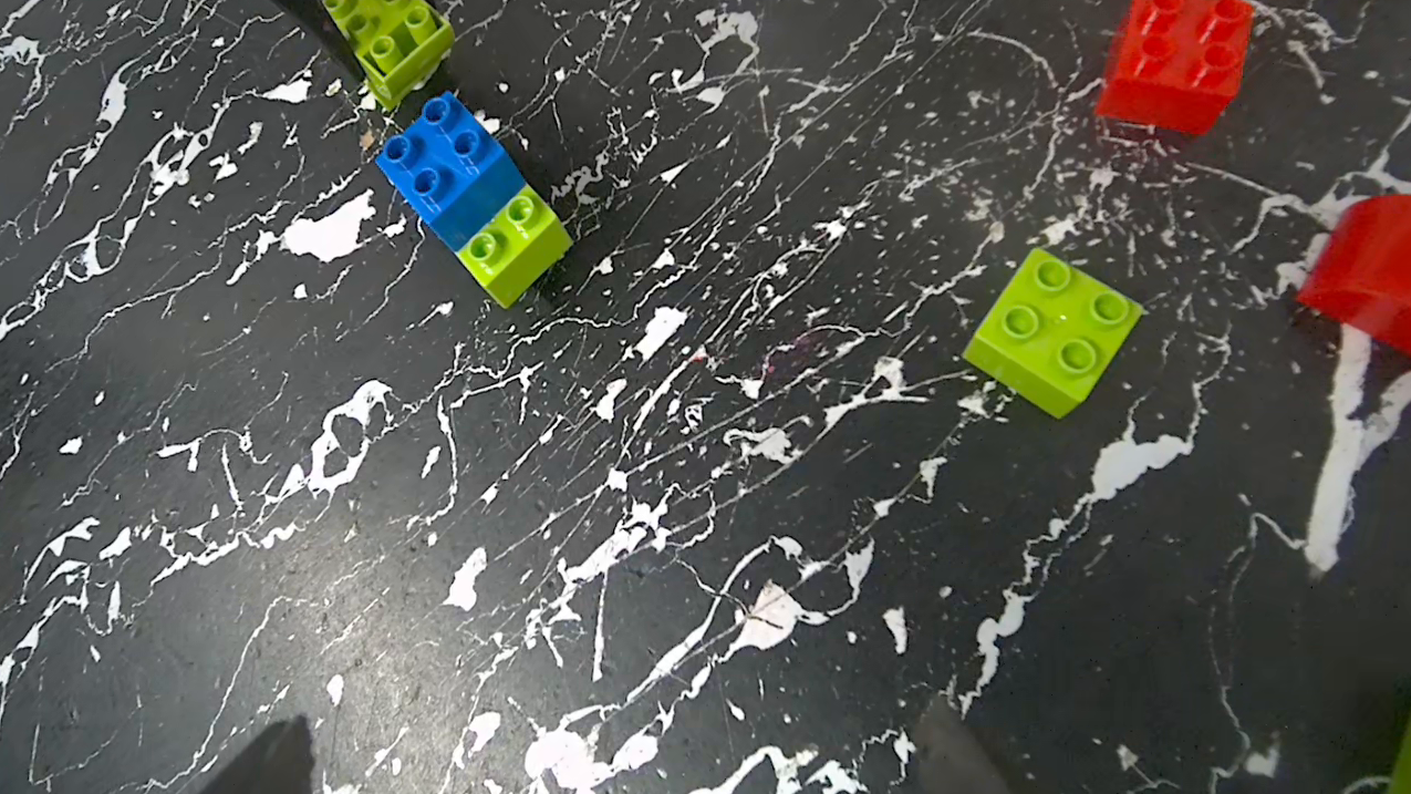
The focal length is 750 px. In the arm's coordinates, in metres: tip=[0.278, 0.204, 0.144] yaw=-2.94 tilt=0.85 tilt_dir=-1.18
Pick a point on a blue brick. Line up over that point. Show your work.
Blue brick: pixel (446, 165)
Spot straight below the gripper: (722, 700)
Offset right in the picture: about -0.072 m
Offset up in the picture: about 0.138 m
Picture right, in the arm's axes = (cos(yaw), sin(yaw)) = (cos(-2.94), sin(-2.94)) = (-0.980, -0.200)
Picture up, in the arm's axes = (-sin(yaw), cos(yaw)) = (0.200, -0.980)
Move = offset right * picture right + offset up * picture up = -0.072 * (-0.980, -0.200) + 0.138 * (0.200, -0.980) = (0.098, -0.121) m
New position = tip + move = (0.278, 0.204) + (0.098, -0.121) = (0.376, 0.083) m
Distance to move = sqrt(0.098^2 + (-0.121)^2) = 0.156 m
Lined up before the move (within 0.02 m)? 0.156 >= 0.02, so no
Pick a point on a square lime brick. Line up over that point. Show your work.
Square lime brick: pixel (1059, 321)
Spot straight below the gripper: (722, 700)
Offset right in the picture: about 0.098 m
Offset up in the picture: about 0.092 m
Picture right, in the arm's axes = (cos(yaw), sin(yaw)) = (cos(-2.94), sin(-2.94)) = (-0.980, -0.200)
Picture up, in the arm's axes = (-sin(yaw), cos(yaw)) = (0.200, -0.980)
Move = offset right * picture right + offset up * picture up = 0.098 * (-0.980, -0.200) + 0.092 * (0.200, -0.980) = (-0.078, -0.110) m
New position = tip + move = (0.278, 0.204) + (-0.078, -0.110) = (0.200, 0.094) m
Distance to move = sqrt((-0.078)^2 + (-0.110)^2) = 0.135 m
Lined up before the move (within 0.02 m)? 0.135 >= 0.02, so no
